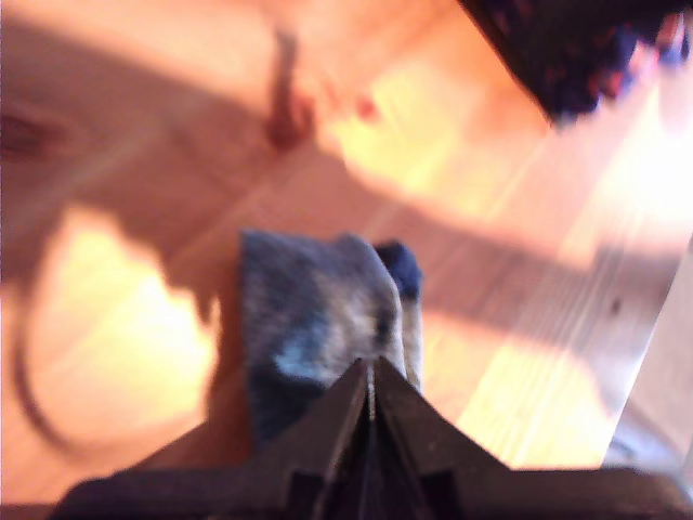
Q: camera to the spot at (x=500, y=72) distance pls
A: Approximately 0.299 m
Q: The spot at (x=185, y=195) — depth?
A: Approximately 0.194 m
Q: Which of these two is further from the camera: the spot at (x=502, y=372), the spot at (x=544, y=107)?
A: The spot at (x=544, y=107)
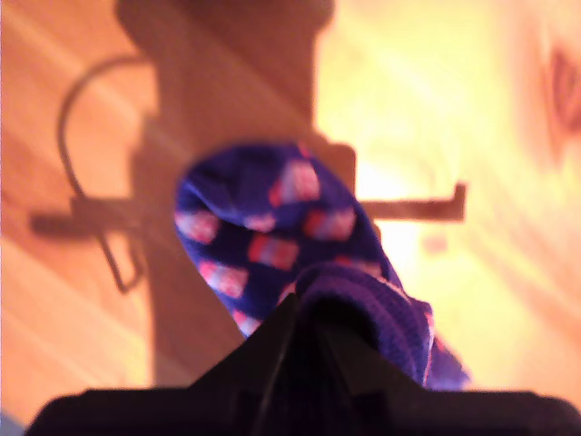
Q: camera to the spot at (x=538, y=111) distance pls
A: Approximately 0.187 m
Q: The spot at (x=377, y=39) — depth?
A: Approximately 0.183 m
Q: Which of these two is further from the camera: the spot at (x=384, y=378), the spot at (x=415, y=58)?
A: The spot at (x=415, y=58)
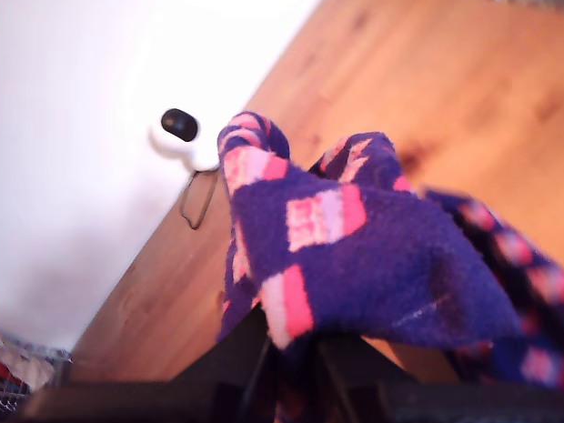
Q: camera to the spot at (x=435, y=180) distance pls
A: Approximately 0.334 m
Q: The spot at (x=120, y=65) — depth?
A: Approximately 0.602 m
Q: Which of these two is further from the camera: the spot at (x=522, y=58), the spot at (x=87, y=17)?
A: The spot at (x=87, y=17)
